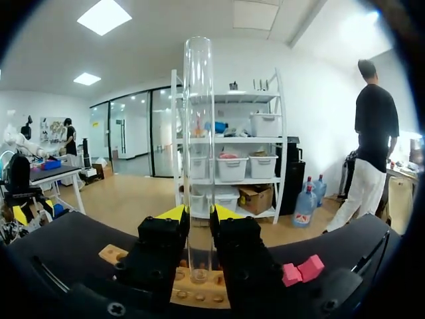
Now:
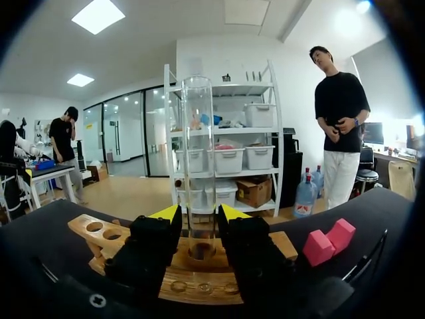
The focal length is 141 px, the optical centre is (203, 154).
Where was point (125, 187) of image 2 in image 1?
[130, 186]
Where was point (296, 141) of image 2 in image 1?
[300, 150]
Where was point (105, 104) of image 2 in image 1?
[111, 103]
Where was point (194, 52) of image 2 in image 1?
hidden
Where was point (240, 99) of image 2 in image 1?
[247, 106]
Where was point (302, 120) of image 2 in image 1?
[307, 129]
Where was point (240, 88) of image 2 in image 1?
[247, 96]
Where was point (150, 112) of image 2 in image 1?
[156, 111]
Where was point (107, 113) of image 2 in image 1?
[113, 111]
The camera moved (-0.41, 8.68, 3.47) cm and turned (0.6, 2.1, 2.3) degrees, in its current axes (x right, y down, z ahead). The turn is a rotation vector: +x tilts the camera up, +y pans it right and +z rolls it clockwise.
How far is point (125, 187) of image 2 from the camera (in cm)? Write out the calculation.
In image 1: (130, 186)
Lens distortion: too large to triangulate
Depth: about 265.3 cm
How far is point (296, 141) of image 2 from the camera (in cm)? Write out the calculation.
In image 1: (300, 150)
Lens distortion: too large to triangulate
Depth: about 152.5 cm
